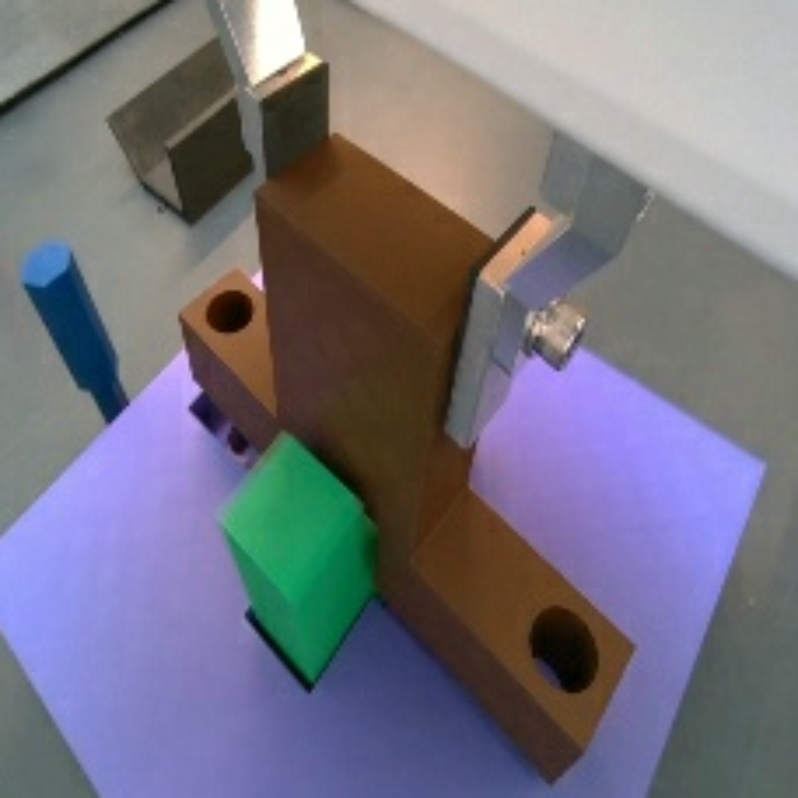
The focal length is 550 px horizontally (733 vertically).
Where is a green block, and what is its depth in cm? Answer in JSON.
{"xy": [299, 558], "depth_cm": 15.3}
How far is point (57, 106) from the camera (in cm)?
48.6
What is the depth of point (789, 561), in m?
0.253
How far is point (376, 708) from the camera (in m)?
0.187
